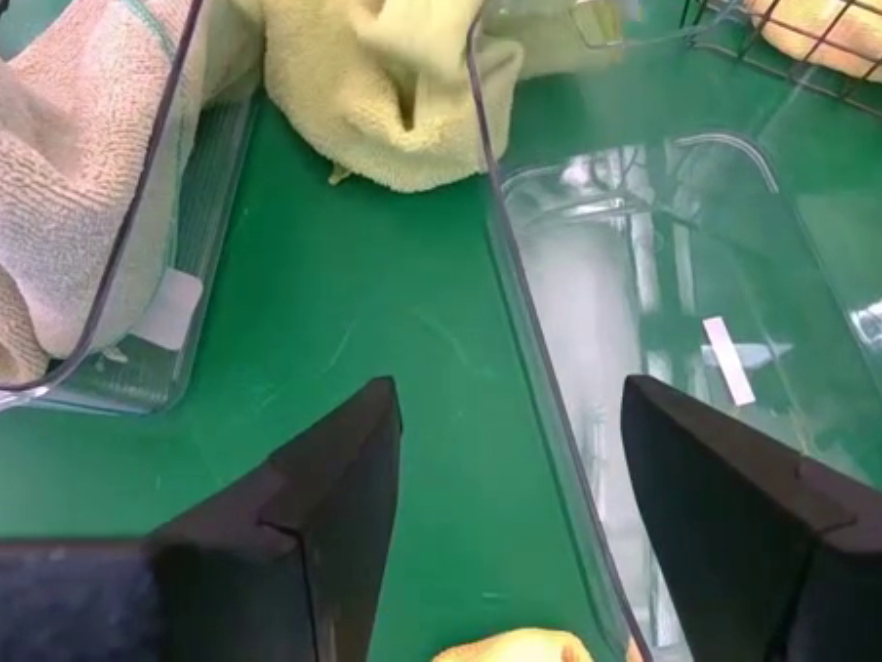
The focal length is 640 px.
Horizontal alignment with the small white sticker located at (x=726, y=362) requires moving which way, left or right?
Going by the photo, right.
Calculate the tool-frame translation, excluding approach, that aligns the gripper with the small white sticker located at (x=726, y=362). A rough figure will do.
The gripper should go 12 centimeters to the right and 7 centimeters down.
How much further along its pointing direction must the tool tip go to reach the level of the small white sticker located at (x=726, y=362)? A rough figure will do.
Approximately 17 centimeters.
